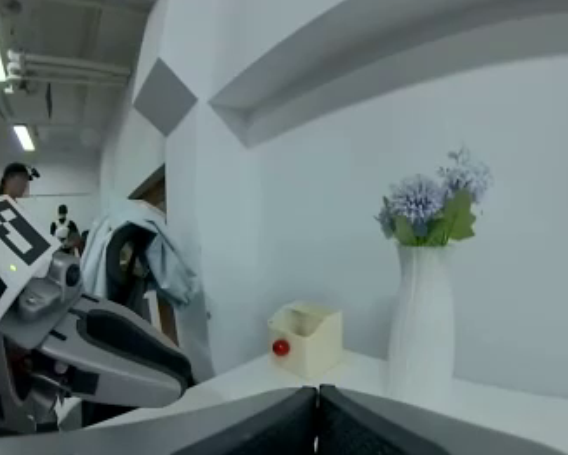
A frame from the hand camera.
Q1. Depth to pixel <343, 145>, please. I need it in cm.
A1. Roughly 67 centimeters from the viewpoint.

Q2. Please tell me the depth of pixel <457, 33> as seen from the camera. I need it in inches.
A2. About 17 inches from the camera.

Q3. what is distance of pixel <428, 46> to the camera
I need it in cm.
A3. Estimated at 48 centimeters.

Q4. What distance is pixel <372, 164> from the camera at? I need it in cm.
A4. Its depth is about 60 centimeters.

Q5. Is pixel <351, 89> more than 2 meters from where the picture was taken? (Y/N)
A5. N

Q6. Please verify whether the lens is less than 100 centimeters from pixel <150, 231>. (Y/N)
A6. Y

